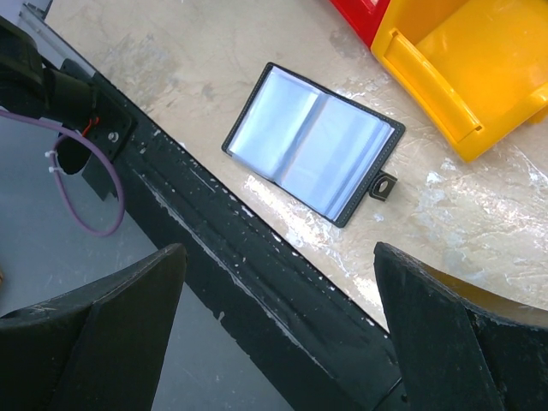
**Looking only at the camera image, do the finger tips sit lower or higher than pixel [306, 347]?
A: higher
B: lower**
A

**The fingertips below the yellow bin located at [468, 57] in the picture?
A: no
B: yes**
B

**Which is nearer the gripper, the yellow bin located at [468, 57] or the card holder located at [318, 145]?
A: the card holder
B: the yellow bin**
A

